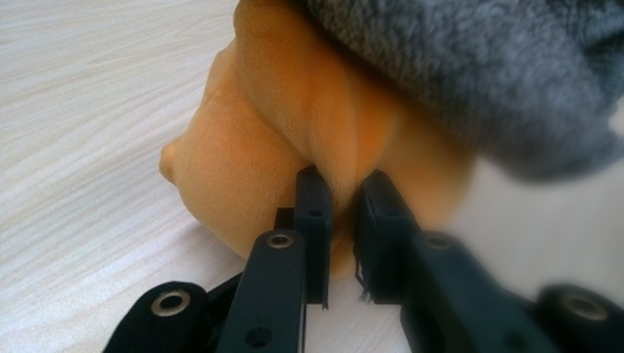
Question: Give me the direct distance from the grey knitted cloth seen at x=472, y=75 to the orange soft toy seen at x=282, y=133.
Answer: 5.7 centimetres.

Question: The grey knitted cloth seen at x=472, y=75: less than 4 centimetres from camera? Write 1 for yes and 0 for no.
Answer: 0

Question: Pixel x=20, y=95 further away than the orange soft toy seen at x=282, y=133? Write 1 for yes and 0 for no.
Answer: 1

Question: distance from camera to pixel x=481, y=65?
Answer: 8.7 centimetres.

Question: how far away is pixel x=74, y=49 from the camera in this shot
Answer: 25.5 centimetres.

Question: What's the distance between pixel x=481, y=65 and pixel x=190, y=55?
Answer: 25.1 centimetres.

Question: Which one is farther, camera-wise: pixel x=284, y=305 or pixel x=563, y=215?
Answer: Pixel x=563, y=215.

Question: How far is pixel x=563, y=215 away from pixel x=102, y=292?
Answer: 29.4 centimetres.

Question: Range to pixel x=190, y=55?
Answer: 27.4 centimetres.

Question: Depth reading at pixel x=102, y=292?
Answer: 15.3 centimetres.

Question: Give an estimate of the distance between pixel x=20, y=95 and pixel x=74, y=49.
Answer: 6.0 centimetres.

